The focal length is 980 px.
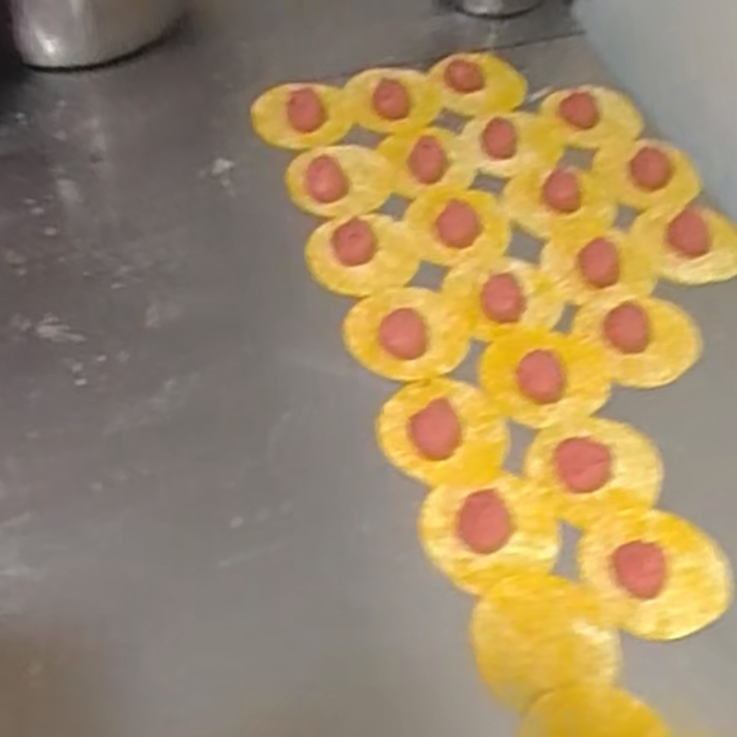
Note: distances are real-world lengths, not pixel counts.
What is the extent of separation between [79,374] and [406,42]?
20.74 inches

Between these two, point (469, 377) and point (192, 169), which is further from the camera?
point (192, 169)

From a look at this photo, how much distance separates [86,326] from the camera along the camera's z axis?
690 mm

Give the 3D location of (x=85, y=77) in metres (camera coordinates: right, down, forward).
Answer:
(-0.247, -0.253, 0.840)

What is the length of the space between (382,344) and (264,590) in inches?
7.89

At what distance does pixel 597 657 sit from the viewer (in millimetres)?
563

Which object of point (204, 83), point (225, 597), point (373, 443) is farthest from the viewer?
point (204, 83)

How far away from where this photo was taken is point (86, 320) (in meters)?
0.692

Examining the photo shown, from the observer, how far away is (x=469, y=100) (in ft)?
2.760

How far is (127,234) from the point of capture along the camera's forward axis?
0.739 metres

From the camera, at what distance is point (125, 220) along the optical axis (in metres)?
0.750

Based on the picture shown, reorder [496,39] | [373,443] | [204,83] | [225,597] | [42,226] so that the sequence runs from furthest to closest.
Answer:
[496,39] → [204,83] → [42,226] → [373,443] → [225,597]

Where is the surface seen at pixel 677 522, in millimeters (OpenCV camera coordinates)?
(189, 94, 609)

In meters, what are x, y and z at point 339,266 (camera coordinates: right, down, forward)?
(-0.022, -0.077, 0.732)

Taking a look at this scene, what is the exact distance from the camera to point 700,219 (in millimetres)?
771

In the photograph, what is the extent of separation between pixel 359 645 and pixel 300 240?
33.9 cm

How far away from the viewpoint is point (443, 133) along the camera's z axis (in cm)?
81.8

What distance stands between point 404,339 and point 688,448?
203 millimetres

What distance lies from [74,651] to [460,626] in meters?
0.221

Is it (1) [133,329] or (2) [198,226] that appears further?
(2) [198,226]

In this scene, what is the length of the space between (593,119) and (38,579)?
57.4cm

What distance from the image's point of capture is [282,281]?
730mm

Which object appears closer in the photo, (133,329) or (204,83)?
(133,329)
